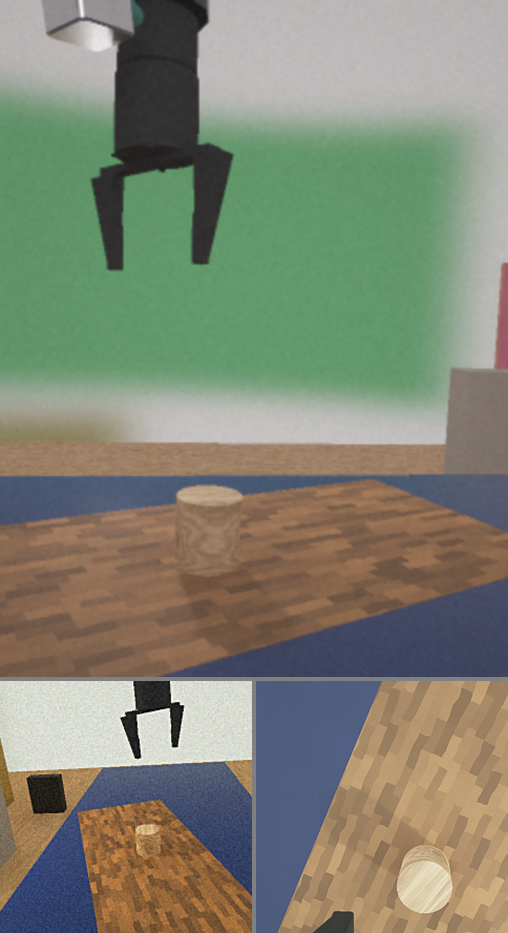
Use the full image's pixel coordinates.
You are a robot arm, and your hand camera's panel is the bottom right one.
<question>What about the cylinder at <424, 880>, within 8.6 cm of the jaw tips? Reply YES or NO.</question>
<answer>NO</answer>
